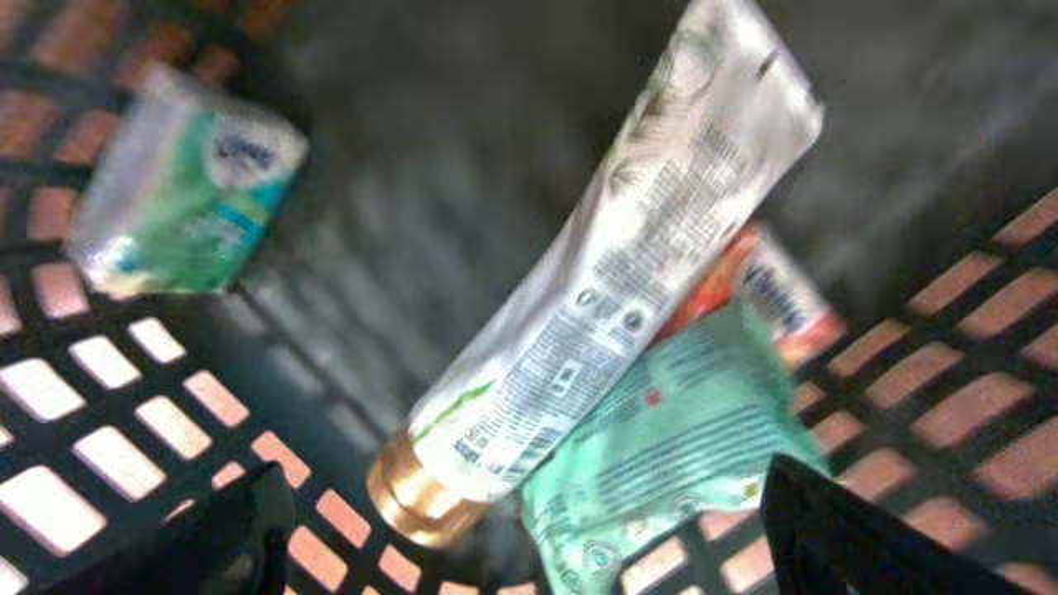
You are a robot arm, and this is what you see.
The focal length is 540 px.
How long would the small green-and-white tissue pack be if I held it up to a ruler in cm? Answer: 7.9 cm
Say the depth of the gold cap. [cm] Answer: 18.7 cm
